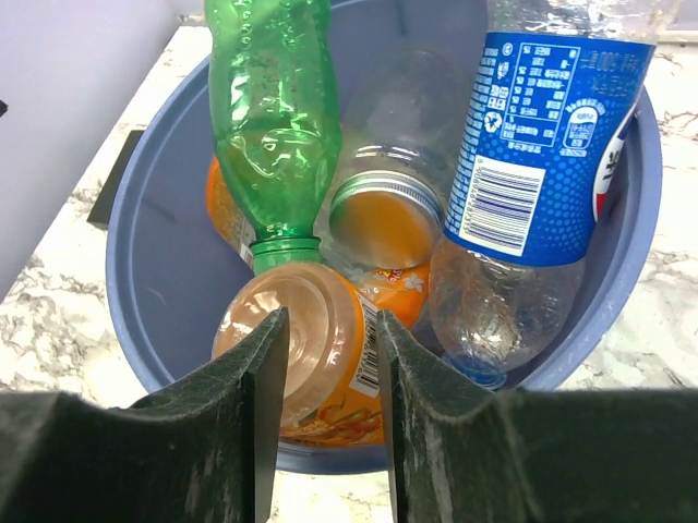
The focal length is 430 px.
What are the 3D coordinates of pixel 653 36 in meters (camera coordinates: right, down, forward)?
(0.087, -0.066, 0.122)

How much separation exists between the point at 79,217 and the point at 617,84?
2.361ft

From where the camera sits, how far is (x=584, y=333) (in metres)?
0.133

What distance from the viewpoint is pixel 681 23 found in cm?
46.8

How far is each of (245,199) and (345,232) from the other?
1.85 inches

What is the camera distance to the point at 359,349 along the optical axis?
5.66 inches

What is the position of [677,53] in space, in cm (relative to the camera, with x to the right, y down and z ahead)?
(35.1, -22.8, 45.6)

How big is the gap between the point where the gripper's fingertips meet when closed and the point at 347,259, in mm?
65

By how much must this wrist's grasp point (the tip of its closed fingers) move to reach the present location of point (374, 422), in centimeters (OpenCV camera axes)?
(1.4, 3.9, 1.0)

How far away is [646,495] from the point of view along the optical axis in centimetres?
2.9

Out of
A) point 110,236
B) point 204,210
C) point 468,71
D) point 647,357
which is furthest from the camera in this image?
point 647,357

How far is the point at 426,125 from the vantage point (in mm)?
203

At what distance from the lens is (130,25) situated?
73.4cm

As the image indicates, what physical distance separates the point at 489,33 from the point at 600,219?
8.4 cm

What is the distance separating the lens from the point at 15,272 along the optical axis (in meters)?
0.671

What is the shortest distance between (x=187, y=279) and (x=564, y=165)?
0.646 ft

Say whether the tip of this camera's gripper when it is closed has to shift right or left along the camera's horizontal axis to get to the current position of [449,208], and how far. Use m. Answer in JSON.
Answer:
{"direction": "right", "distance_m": 0.045}

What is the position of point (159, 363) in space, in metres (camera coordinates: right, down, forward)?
(-0.083, 0.043, 0.184)

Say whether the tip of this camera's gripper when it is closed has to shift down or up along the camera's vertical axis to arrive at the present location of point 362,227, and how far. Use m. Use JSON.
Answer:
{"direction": "up", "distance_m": 0.036}

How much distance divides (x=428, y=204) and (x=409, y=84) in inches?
3.77

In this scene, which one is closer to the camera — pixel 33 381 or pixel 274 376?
pixel 274 376

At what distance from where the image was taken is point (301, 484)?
1.331 feet

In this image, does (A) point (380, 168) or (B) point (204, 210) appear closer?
(A) point (380, 168)

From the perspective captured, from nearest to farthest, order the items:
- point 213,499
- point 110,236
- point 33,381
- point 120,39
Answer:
point 213,499 → point 110,236 → point 33,381 → point 120,39

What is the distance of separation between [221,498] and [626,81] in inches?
6.00

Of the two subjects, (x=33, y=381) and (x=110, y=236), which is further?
(x=33, y=381)

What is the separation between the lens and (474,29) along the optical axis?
0.725ft
